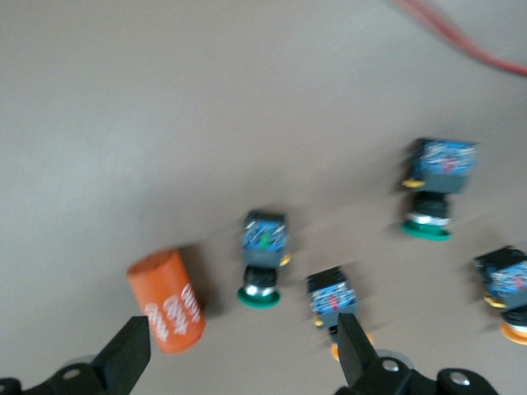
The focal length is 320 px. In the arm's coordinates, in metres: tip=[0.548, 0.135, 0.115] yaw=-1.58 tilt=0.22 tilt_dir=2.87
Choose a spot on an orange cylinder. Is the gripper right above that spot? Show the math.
Orange cylinder: pixel (158, 279)
Going straight down, the gripper lands at: (259, 242)
Offset right in the image ≈ -0.084 m
Offset up in the image ≈ -0.029 m
Image right, in the arm's axes = (cos(yaw), sin(yaw)) = (cos(-1.58), sin(-1.58)) = (-0.009, -1.000)
Image up, in the arm's axes = (-sin(yaw), cos(yaw)) = (1.000, -0.009)
Move = offset right * image right + offset up * image up = -0.084 * (-0.009, -1.000) + (-0.029) * (1.000, -0.009) = (-0.028, 0.084) m
New position = tip + move = (0.548, 0.135) + (-0.028, 0.084) = (0.520, 0.219) m
Distance to move = sqrt((-0.028)^2 + 0.084^2) = 0.089 m
Lined up (within 0.02 m)? 0.089 >= 0.02, so no
